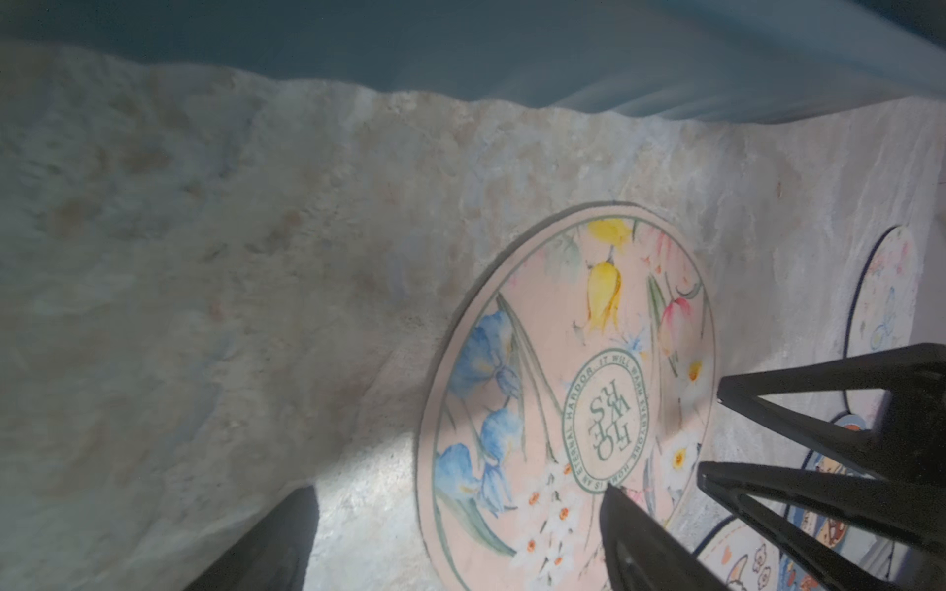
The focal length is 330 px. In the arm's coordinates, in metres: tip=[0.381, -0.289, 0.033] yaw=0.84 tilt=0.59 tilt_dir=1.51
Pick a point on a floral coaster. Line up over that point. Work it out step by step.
Floral coaster: at (569, 403)
Spot straight below the gripper: (438, 458)
Gap right in the image ≈ 0.058 m
Gap up in the image ≈ 0.007 m
Image right, in the arm's axes = (cos(yaw), sin(yaw)) = (cos(0.84), sin(0.84)) = (0.667, 0.745)
Image up, in the arm's axes = (-sin(yaw), cos(yaw)) = (-0.745, 0.667)
Move = gap right × image right + gap up × image up = 0.058 × (0.667, 0.745) + 0.007 × (-0.745, 0.667) = (0.033, 0.048) m
Target = tip + move = (0.381, -0.289) + (0.033, 0.048) = (0.414, -0.241) m
Length of the move = √(0.033² + 0.048²) = 0.058 m
Lined up already (within 0.02 m)? 0.058 ≥ 0.02, so no
